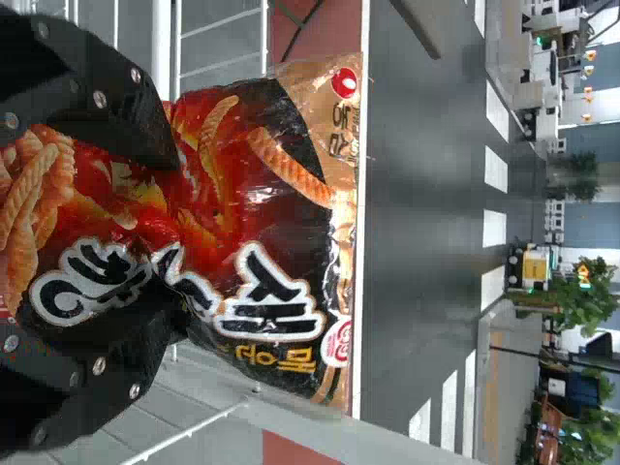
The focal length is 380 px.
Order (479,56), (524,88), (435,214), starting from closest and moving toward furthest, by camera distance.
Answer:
(435,214) < (479,56) < (524,88)

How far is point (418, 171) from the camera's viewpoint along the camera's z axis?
3.298 meters

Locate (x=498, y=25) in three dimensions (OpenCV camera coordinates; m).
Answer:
(2.564, -2.860, 5.268)

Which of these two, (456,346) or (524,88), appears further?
(524,88)

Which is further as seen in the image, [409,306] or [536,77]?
[536,77]

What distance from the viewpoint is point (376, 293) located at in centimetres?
274.4

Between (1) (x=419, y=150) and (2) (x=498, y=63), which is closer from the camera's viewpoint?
(1) (x=419, y=150)

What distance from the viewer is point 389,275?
2.919m

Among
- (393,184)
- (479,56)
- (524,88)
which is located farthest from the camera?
(524,88)

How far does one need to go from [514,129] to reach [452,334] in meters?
4.660

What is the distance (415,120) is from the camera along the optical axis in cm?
321.4

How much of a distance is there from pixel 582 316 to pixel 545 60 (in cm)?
451.7

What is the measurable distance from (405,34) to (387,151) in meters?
1.000

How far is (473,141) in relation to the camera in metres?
4.685

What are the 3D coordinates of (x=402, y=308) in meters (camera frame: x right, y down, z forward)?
(0.721, 0.643, 3.125)

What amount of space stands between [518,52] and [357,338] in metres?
4.970

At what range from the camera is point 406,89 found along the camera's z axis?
3041mm

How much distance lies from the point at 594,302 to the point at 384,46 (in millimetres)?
6128

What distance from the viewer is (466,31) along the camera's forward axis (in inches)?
172.76

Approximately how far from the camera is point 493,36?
5.241 metres

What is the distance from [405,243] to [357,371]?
111.9 centimetres

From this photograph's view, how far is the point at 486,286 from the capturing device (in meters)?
5.508

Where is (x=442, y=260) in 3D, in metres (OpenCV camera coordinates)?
(1.307, 0.306, 3.903)
